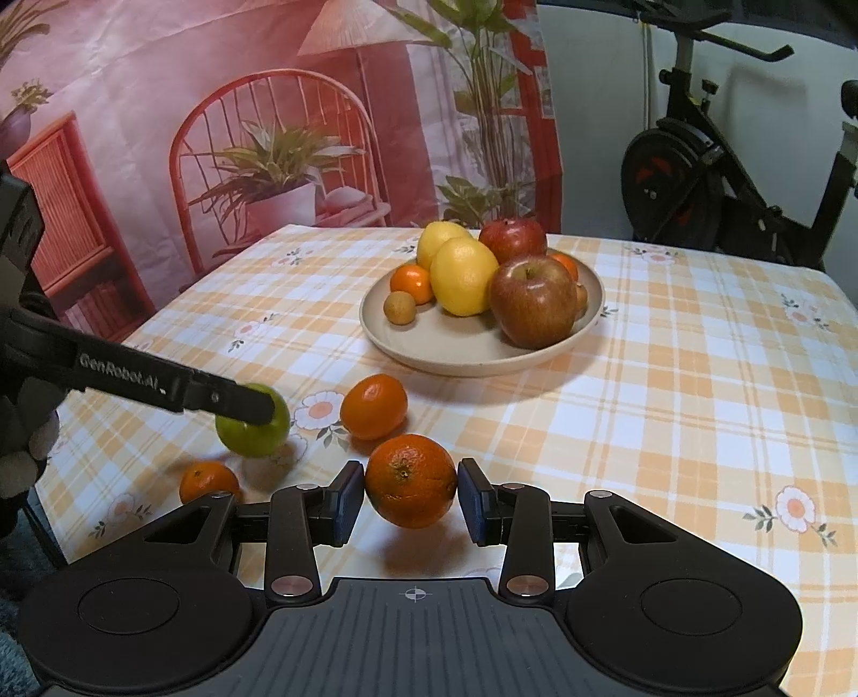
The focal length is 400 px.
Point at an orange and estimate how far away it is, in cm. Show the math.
Pixel: (409, 480)
Edge pixels: (395, 524), (425, 437)
Size in the image = √((425 - 395)² + (524 - 437)²) = 92 px
Actual size ≈ 3.3 cm
Distance from the camera = focal length × actual size / size in the image = 400 × 3.3 / 92 = 14.3 cm
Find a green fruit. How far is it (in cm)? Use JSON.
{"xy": [245, 439], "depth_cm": 21.0}
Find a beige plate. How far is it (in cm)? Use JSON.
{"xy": [442, 345], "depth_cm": 29.9}
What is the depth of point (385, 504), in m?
0.134
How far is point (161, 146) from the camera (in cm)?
52.4
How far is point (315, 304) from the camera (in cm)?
40.2
